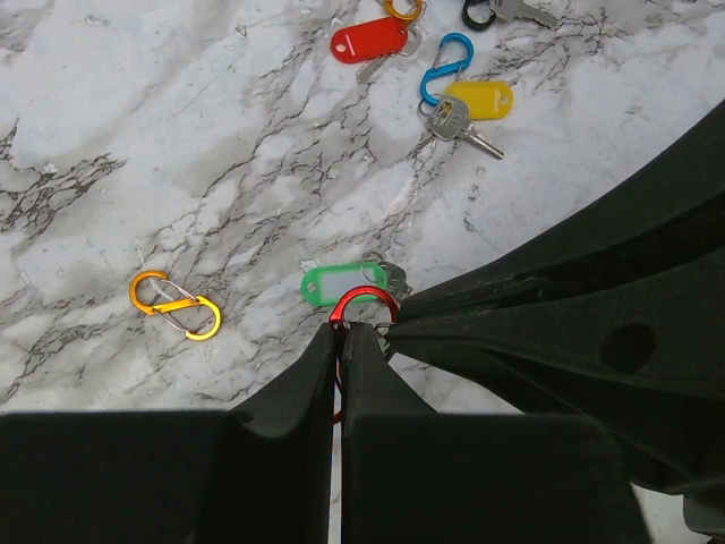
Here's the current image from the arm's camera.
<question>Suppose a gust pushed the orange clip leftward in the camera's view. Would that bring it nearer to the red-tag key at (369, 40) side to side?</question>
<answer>no</answer>
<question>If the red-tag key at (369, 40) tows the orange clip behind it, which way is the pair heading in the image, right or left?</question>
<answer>right</answer>
